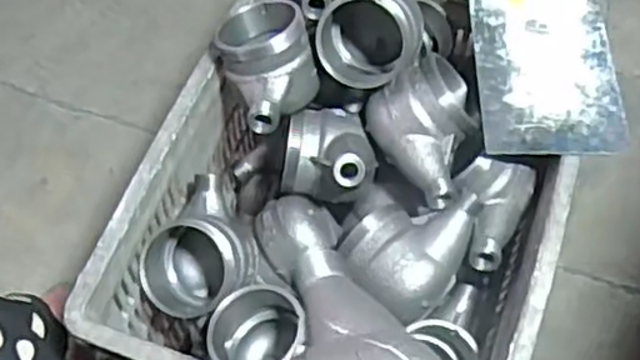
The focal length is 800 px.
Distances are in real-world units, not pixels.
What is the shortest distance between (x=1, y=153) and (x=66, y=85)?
14.1cm

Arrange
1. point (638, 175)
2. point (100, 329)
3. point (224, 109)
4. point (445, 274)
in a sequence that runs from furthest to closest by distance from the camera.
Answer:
point (638, 175), point (224, 109), point (445, 274), point (100, 329)

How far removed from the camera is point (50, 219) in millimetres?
1091

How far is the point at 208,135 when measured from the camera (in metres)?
0.804

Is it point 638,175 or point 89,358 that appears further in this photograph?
point 638,175

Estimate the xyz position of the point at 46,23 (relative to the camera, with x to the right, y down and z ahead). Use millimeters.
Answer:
(-440, -253, 1288)

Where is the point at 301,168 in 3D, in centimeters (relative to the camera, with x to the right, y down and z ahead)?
(-1.7, -1.1, 76.0)

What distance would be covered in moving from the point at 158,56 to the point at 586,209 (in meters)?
0.657

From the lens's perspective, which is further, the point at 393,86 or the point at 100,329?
the point at 393,86

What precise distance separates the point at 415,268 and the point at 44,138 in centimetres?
68.3

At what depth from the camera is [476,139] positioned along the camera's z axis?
0.725 m

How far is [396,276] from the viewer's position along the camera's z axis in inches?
27.16

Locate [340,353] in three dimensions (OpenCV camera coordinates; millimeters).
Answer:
(8, 68, 317)

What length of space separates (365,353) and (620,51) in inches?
39.36

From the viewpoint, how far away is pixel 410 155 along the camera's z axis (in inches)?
27.93

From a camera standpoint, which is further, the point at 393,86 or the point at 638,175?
the point at 638,175

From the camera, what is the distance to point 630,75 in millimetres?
1148

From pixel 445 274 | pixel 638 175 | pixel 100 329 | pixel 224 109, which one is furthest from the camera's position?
pixel 638 175

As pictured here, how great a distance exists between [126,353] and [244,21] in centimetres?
32.9

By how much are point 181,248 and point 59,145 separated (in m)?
0.452

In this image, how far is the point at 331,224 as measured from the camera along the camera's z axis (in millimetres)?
801

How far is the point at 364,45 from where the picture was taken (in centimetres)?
78.6

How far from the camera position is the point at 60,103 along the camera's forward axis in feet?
3.909
